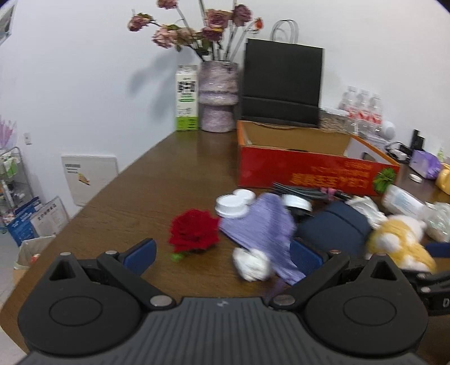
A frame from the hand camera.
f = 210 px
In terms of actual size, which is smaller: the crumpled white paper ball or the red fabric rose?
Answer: the crumpled white paper ball
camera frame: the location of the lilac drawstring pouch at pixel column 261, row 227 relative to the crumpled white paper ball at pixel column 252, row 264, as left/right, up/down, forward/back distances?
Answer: right 2.2 cm; up 1.8 cm; forward 7.9 cm
